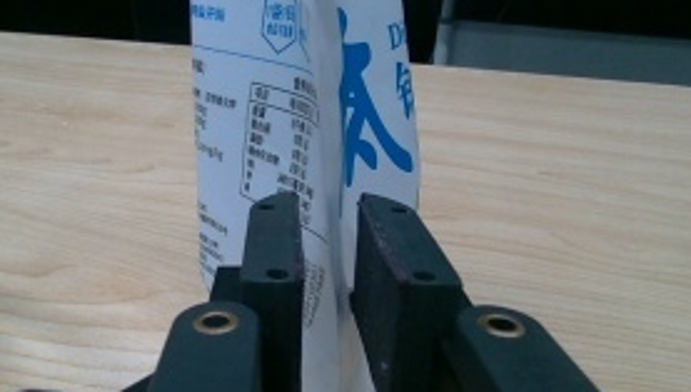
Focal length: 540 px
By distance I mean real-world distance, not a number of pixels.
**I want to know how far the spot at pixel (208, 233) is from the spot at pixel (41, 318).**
~12.8 cm

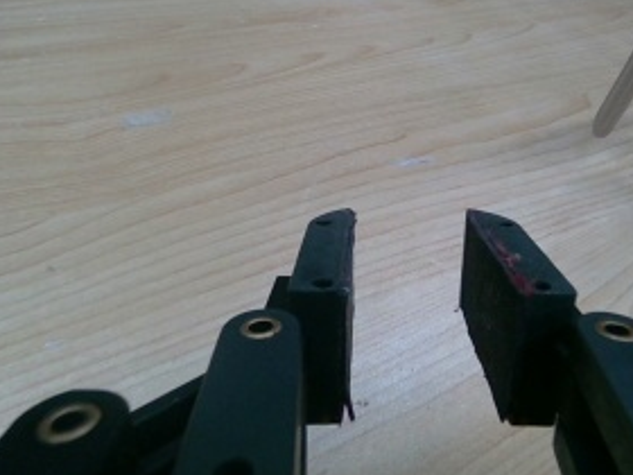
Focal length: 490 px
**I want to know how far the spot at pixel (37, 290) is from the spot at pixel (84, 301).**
~1.6 cm

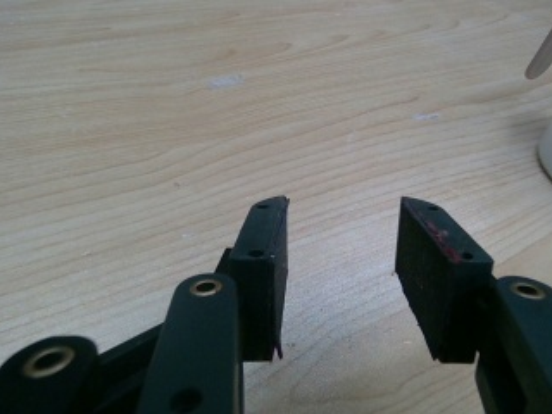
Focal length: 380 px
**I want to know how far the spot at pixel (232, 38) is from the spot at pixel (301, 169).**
~14.9 cm

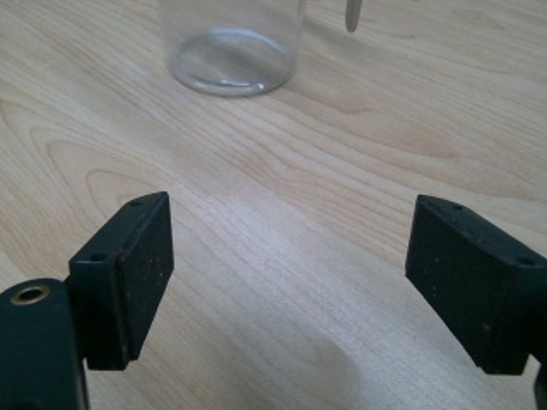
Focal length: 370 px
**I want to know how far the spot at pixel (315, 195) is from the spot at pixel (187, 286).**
~6.8 cm

